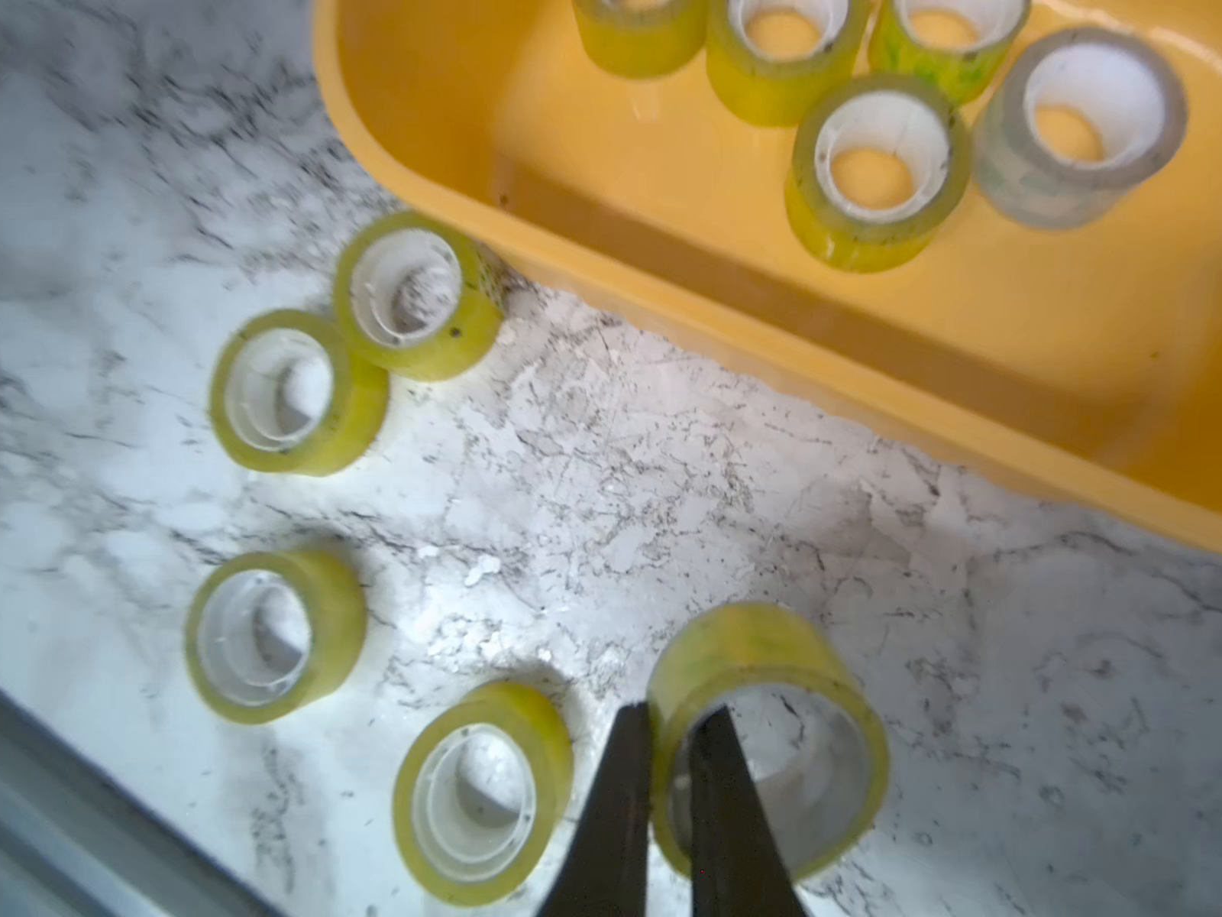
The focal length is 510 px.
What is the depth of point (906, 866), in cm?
14.1
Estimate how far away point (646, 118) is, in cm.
17.4
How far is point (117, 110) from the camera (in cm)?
20.1
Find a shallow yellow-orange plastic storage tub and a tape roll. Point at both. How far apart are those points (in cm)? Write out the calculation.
Shallow yellow-orange plastic storage tub: pixel (1168, 364), depth ≈ 14.7 cm
Tape roll: pixel (481, 794), depth ≈ 15.5 cm
Difference across the image ≈ 23.3 cm
Depth difference = 15.5 − 14.7 = 0.8 cm
Straight-line distance = √(difference across the image² + depth difference²) = √(23.3² + 0.8²) = 23.3 cm
